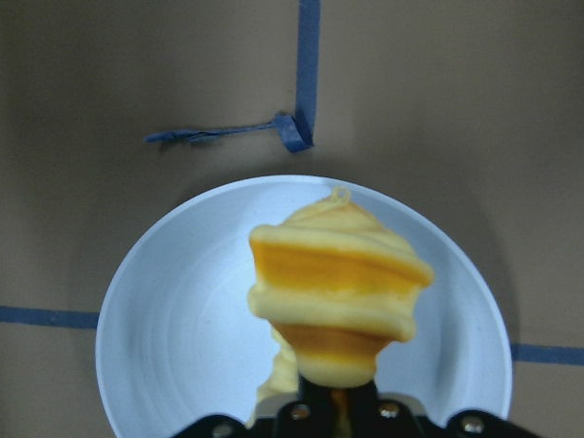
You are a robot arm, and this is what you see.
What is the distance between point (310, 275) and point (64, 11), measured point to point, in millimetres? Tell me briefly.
The real-world distance between point (310, 275) and point (64, 11) is approximately 190 millimetres.
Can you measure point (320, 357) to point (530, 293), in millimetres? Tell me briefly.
The estimated distance from point (530, 293) to point (320, 357) is 148 millimetres.
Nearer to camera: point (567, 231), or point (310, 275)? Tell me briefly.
Of point (310, 275) and point (567, 231), the one nearer the lens is point (310, 275).
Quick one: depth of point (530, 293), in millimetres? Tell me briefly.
From where the picture was taken, point (530, 293) is about 222 millimetres away.
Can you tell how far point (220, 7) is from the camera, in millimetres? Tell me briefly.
Looking through the camera, point (220, 7) is about 210 millimetres away.
